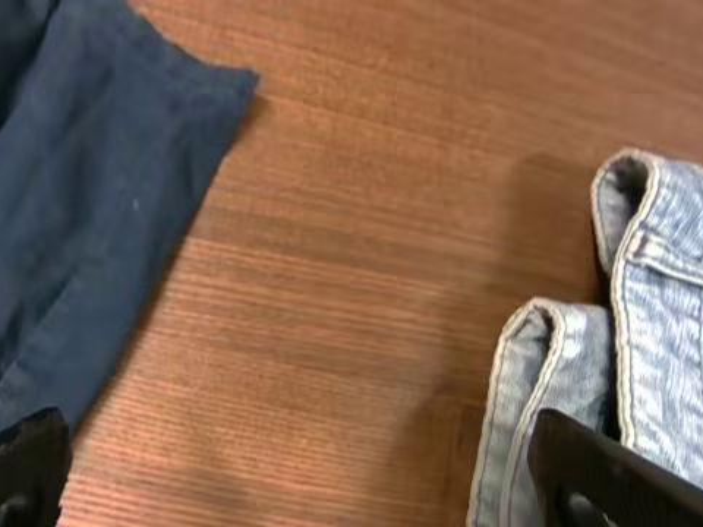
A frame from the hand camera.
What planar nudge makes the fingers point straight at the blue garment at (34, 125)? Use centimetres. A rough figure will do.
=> left: 10, up: 4
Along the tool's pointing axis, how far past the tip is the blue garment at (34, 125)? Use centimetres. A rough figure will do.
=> 10
